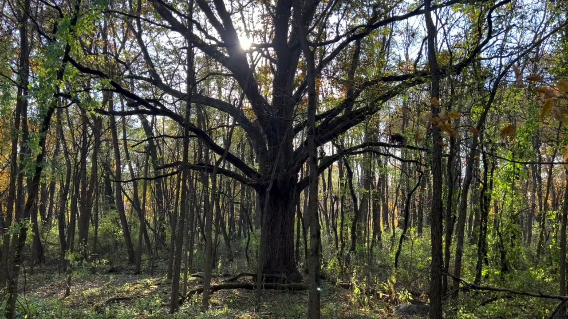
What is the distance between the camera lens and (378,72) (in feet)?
25.8

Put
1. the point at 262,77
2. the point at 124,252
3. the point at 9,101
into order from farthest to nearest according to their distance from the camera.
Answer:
the point at 124,252
the point at 262,77
the point at 9,101

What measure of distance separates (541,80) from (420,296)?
9.56m

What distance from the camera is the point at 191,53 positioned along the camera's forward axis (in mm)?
7535

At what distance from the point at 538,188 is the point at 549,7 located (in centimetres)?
1249

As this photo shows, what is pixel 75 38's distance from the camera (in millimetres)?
5449

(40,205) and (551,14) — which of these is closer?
(551,14)

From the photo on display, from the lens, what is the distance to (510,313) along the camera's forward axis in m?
6.96

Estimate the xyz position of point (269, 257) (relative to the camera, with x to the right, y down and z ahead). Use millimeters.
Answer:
(-433, 2866, 10750)

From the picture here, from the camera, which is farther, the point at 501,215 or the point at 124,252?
the point at 124,252

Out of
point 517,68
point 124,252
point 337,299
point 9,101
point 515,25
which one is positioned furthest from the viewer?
point 124,252

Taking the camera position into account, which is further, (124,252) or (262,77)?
(124,252)

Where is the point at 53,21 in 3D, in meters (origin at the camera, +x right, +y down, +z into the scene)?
(-5.32, -3.21, 8.52)

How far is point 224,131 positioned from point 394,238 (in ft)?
29.1

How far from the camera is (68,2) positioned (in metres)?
9.90

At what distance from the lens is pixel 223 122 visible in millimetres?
16141

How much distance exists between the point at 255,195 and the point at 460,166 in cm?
1759

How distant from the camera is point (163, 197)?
22.4 m

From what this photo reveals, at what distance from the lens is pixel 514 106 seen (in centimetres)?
784

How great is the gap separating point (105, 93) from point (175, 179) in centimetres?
1162

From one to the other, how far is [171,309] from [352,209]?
69.4ft

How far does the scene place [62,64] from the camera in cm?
489

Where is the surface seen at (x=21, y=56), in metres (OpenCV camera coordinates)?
(-5.14, -2.01, 7.22)
